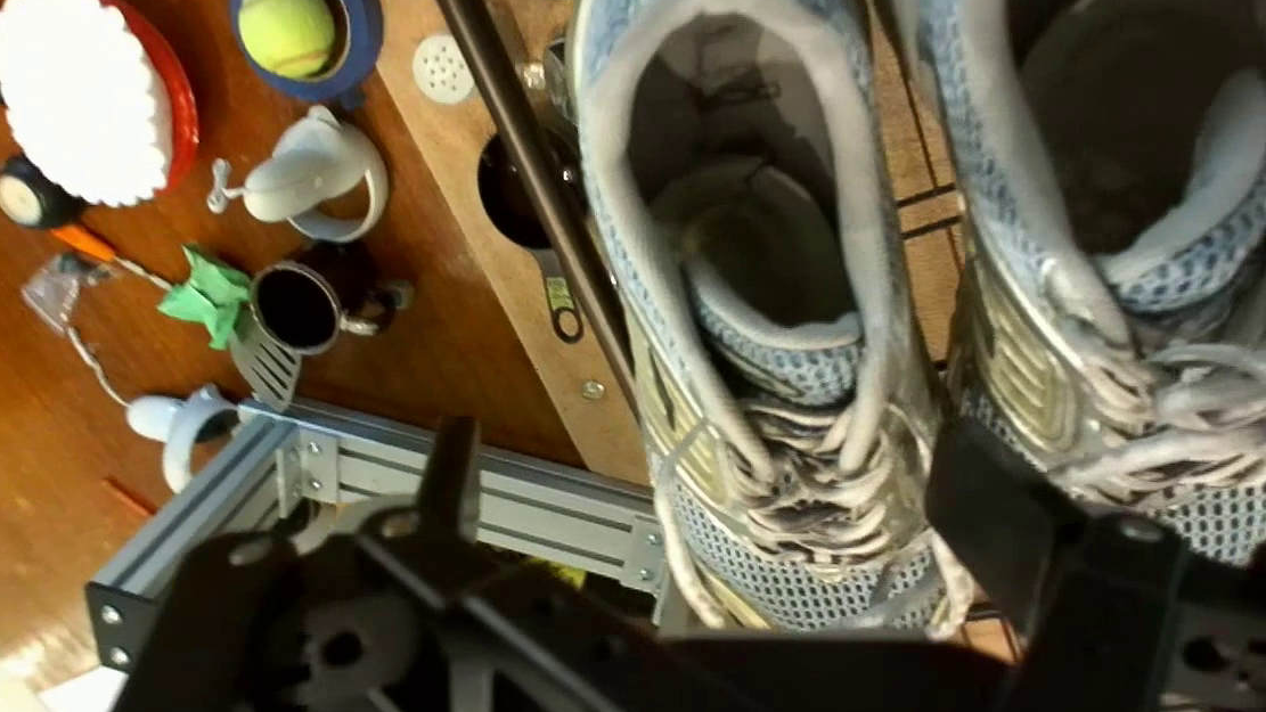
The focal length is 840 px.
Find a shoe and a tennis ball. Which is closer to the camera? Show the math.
Shoe: at (767, 430), depth ~ 18.3 cm
Tennis ball: at (286, 19), depth ~ 56.0 cm
Compare the depths: 18.3 < 56.0
Closer to the camera: shoe
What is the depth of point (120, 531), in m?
0.93
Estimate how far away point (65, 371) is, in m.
0.83
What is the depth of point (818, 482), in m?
0.19
